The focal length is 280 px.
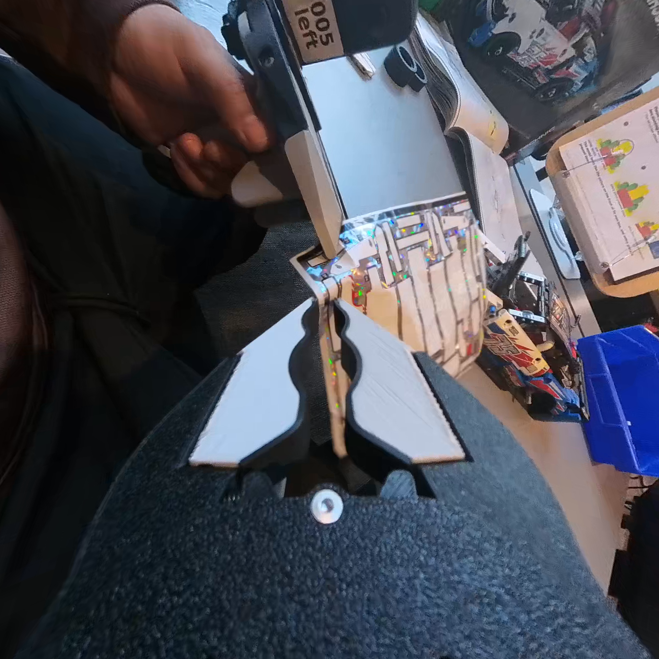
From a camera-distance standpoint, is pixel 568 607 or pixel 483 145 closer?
pixel 568 607

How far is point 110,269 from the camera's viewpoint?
0.761ft

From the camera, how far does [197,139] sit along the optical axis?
6.72 inches

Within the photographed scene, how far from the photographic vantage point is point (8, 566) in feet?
0.465

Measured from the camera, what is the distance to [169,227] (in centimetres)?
27.5

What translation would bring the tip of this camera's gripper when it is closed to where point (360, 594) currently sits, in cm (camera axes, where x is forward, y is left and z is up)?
(-11.1, -0.5, -5.4)

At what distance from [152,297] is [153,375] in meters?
0.089

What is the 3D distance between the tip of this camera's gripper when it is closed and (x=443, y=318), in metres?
0.100

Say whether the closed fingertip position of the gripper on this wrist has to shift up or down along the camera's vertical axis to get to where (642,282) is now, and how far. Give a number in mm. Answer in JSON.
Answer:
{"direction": "up", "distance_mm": 75}

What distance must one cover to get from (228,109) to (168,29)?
54 millimetres

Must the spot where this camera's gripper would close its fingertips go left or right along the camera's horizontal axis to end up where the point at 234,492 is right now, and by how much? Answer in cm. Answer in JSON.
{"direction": "left", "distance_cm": 2.0}

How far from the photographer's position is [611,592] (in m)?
0.385

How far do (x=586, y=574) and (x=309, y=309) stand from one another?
104 millimetres

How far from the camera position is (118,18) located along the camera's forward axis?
0.495 ft

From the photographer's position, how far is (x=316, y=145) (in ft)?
0.488

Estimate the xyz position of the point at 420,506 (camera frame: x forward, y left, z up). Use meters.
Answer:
(0.052, -0.017, -0.033)

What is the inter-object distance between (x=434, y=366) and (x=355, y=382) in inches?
1.04

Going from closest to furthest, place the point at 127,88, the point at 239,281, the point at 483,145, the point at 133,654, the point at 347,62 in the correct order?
the point at 133,654 → the point at 127,88 → the point at 347,62 → the point at 483,145 → the point at 239,281

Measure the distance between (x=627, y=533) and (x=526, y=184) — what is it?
0.698 m

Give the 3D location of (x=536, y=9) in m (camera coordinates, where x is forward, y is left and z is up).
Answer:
(0.487, -0.365, 0.564)

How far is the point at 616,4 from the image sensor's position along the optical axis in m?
0.417

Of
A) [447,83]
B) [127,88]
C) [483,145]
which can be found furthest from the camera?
[483,145]

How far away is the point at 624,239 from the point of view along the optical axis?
0.522 m

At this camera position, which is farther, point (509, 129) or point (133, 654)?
point (509, 129)

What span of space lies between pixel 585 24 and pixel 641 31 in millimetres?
83

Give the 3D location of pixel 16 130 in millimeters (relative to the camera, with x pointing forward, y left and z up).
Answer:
(208, 235, 149)

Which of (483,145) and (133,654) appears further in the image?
(483,145)
